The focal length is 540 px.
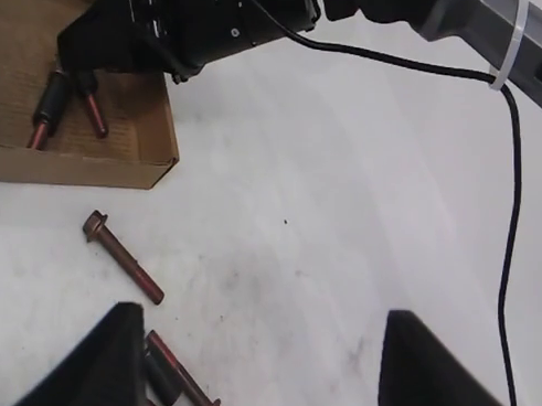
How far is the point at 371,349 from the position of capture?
1.494 feet

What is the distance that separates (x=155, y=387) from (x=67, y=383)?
0.233 m

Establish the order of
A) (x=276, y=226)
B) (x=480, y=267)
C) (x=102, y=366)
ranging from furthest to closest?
(x=480, y=267) → (x=276, y=226) → (x=102, y=366)

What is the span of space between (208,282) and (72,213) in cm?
10.2

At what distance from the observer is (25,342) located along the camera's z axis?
28.3 cm

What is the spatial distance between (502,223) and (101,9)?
1.527 ft

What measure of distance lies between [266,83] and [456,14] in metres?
0.268

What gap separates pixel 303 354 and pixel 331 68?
321mm

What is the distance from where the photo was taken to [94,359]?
9.3 cm

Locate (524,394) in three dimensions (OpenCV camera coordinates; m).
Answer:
(0.261, 0.197, 0.578)

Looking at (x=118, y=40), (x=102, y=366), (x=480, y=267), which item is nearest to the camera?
(x=102, y=366)

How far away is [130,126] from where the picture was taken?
38.3 centimetres

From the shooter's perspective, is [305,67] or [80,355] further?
[305,67]

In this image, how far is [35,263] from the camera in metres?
0.303

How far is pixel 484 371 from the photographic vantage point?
1.775 ft

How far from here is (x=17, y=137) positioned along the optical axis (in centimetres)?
32.5

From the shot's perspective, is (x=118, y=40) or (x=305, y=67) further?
(x=305, y=67)

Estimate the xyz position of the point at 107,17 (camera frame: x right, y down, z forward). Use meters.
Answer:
(-0.091, -0.104, 0.301)

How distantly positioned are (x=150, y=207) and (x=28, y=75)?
117 millimetres

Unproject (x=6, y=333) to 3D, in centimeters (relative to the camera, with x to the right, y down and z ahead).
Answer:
(-13.4, 6.6, 27.9)

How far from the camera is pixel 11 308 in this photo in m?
0.285

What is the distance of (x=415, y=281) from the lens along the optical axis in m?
0.531

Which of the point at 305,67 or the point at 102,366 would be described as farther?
the point at 305,67
